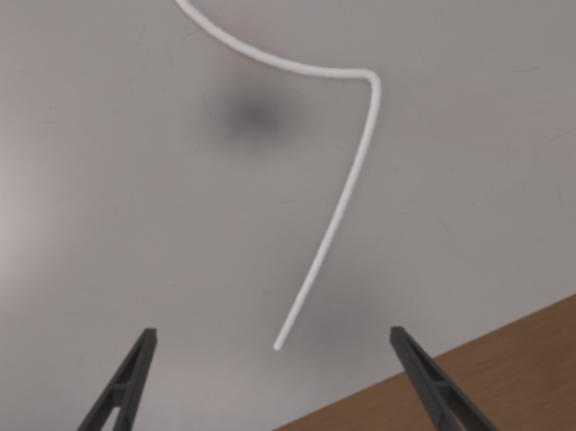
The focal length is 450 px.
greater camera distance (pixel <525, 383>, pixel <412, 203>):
pixel <525, 383>
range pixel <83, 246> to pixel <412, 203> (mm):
219
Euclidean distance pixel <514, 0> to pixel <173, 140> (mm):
212
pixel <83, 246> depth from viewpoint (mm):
290
